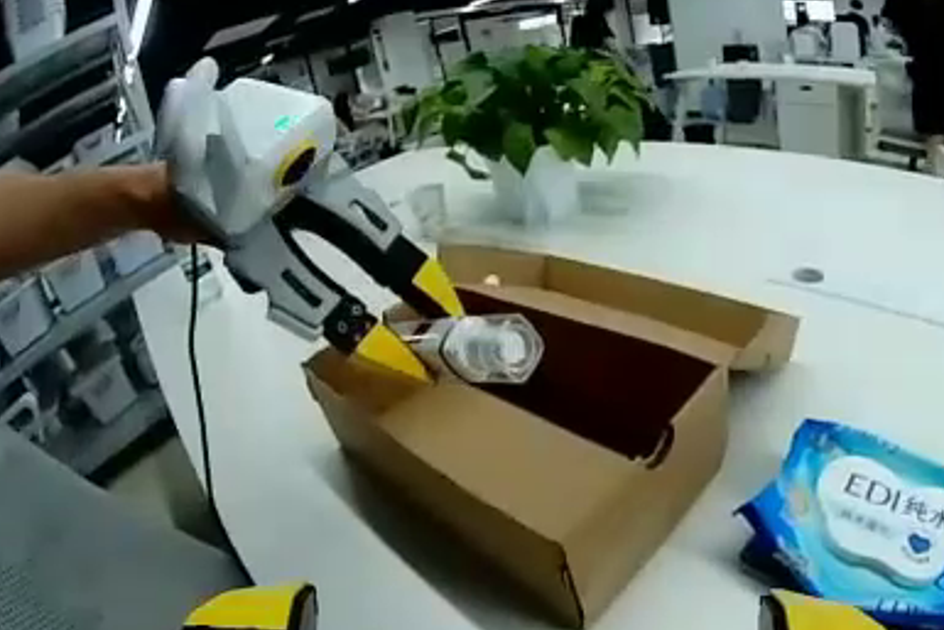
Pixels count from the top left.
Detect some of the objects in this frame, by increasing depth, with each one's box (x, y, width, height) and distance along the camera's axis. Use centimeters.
brown cardboard box: [306, 245, 491, 383], 36.0 cm
green potted plant: [402, 44, 243, 179], 68.5 cm
white small box: [105, 230, 59, 45], 171.9 cm
white small box: [71, 355, 66, 69], 181.3 cm
white office chair: [868, 56, 59, 116], 229.7 cm
white desk: [669, 61, 206, 98], 248.9 cm
white office chair: [829, 20, 34, 44], 387.2 cm

